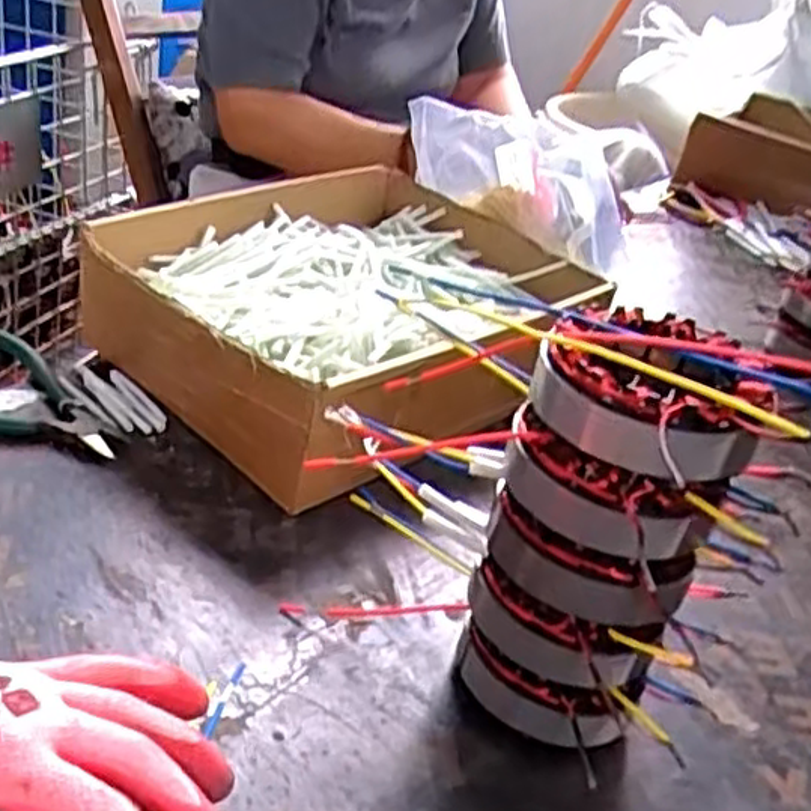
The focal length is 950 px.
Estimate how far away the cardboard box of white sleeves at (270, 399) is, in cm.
68.5
